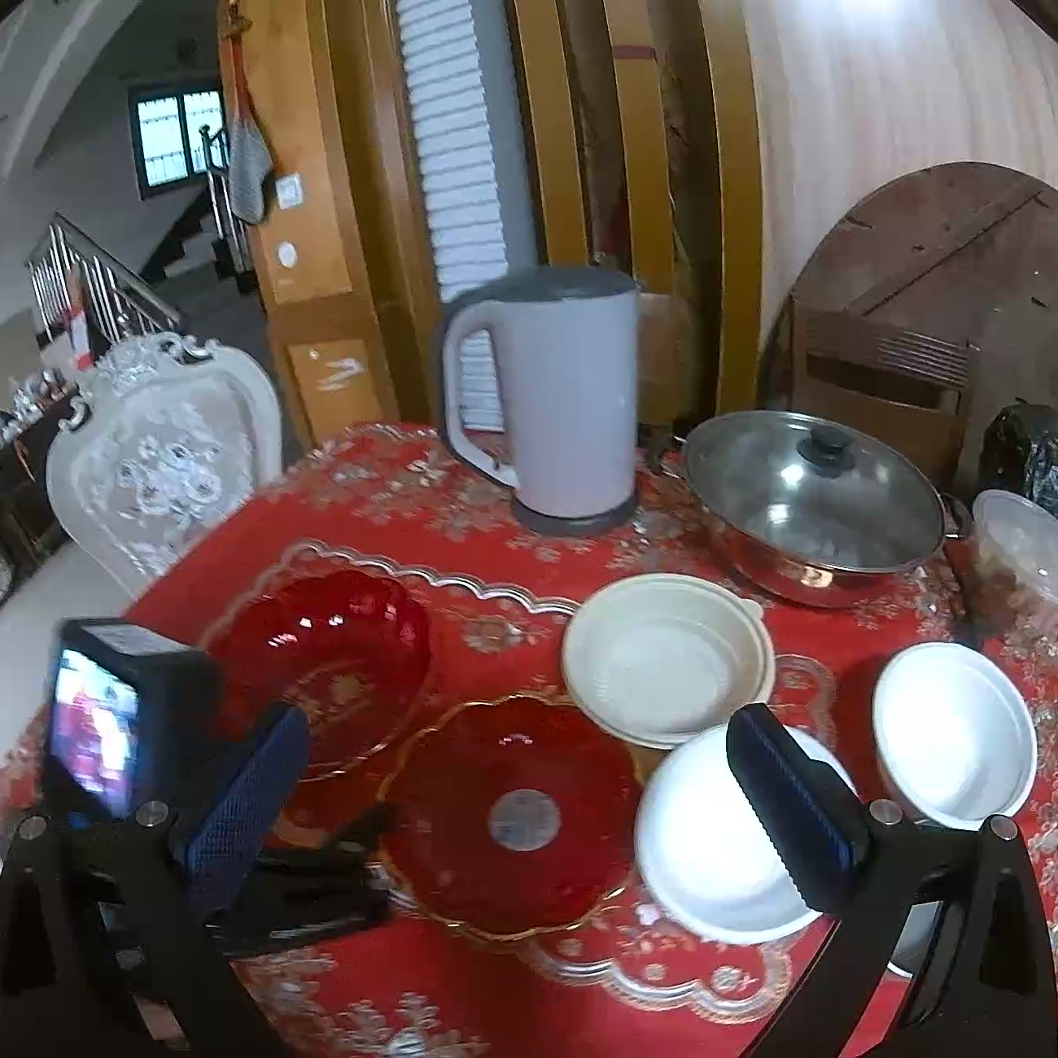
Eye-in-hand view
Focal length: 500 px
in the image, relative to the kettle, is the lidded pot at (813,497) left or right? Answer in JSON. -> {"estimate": "right"}
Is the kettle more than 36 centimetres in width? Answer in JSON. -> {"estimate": false}
